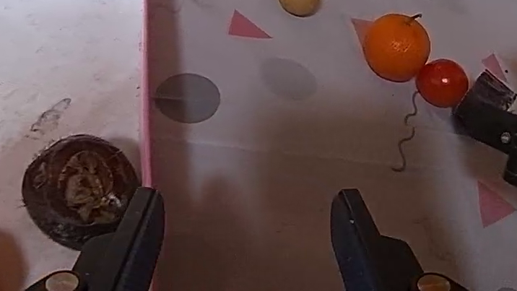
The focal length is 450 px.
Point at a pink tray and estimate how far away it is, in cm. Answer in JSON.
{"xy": [26, 51], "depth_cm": 20.8}
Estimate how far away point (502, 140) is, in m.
0.179
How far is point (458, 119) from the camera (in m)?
0.236
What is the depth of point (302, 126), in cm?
21.0
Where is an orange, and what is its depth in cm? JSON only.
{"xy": [395, 45], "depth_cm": 23.2}
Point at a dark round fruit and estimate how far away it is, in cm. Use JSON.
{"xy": [78, 185], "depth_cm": 14.0}
